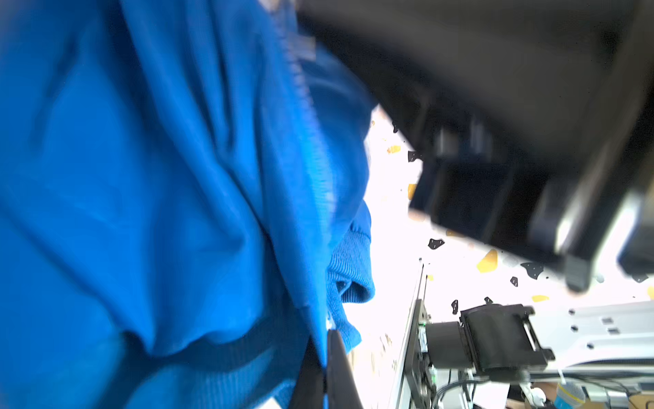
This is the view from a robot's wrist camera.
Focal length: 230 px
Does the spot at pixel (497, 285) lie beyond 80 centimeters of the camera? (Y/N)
N

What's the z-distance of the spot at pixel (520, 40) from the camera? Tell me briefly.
Roughly 5.6 centimeters from the viewpoint.

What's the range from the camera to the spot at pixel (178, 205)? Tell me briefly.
About 6.5 centimeters from the camera.

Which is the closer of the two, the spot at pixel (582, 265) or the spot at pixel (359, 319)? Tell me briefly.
Closer: the spot at pixel (582, 265)

